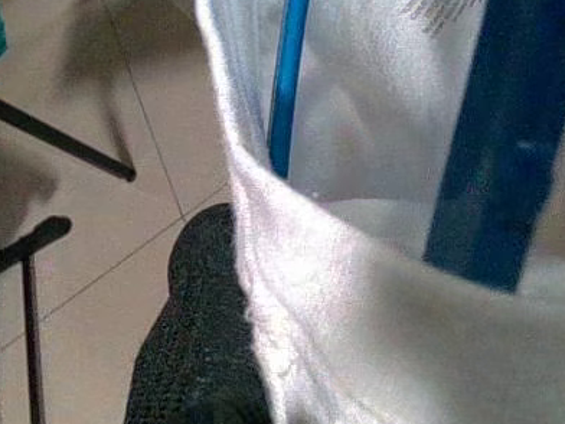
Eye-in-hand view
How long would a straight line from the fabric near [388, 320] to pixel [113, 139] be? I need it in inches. Approx. 43.4 inches.
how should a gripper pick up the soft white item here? Pinch a fold near its edge gently and lift slowly so it doesn't snag.
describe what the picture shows A close-up of white cloth with blue strips against it, above a pale tiled floor with a black textured object and dark thin legs nearby.
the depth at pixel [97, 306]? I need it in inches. Approx. 40.4 inches.
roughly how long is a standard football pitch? It's usually about 105 metres long.
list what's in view White cloth, blue strips, black textured object, dark thin legs, tiled floor
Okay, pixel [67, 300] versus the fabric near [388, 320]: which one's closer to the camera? The fabric near [388, 320].
